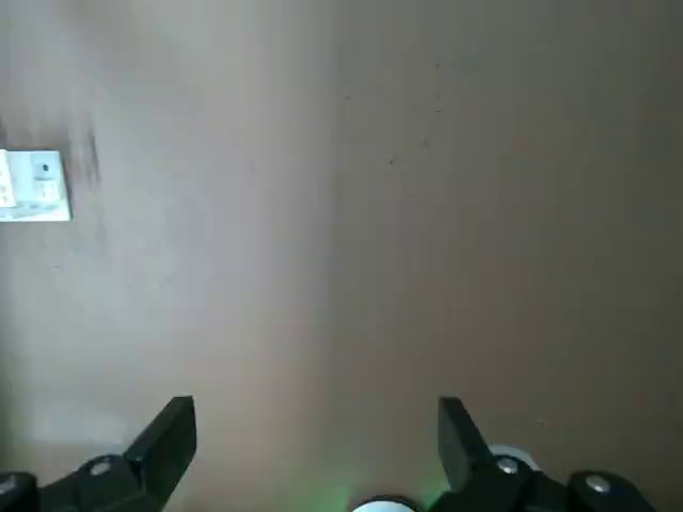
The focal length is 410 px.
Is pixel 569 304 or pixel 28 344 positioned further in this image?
pixel 28 344

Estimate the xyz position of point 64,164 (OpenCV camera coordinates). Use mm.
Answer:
(-401, -134, 590)

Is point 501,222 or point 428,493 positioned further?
point 428,493

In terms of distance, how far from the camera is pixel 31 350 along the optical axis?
2.188ft

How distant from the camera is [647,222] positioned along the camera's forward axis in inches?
22.62

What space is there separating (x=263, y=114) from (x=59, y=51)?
0.288 metres

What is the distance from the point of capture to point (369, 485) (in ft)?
2.272

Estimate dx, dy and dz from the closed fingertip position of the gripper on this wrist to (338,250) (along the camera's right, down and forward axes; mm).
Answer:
(3, -66, 448)

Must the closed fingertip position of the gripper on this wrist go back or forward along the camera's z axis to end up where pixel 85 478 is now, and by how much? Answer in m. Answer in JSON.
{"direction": "back", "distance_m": 0.061}

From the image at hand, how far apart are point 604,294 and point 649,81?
29.2 cm

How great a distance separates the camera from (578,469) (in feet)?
2.190

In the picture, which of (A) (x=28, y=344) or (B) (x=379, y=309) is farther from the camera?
(A) (x=28, y=344)

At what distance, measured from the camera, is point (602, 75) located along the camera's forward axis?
0.534 metres

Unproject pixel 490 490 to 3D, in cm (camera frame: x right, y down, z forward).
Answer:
(3.2, 5.0, 8.8)

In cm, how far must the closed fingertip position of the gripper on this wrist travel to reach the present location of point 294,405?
54.7

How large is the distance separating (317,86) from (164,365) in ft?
1.597

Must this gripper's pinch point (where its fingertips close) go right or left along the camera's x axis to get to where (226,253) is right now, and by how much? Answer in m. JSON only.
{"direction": "left", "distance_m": 0.163}

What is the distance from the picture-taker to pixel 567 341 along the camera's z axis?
2.035 feet

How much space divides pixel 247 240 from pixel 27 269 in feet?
1.154

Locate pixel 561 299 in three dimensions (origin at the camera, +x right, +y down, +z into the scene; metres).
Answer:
(0.323, 0.061, 0.606)

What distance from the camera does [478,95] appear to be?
54.6 centimetres

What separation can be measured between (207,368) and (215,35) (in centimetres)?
48.8

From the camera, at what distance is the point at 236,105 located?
563 mm

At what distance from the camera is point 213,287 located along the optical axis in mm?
626

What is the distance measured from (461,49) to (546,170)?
0.199m
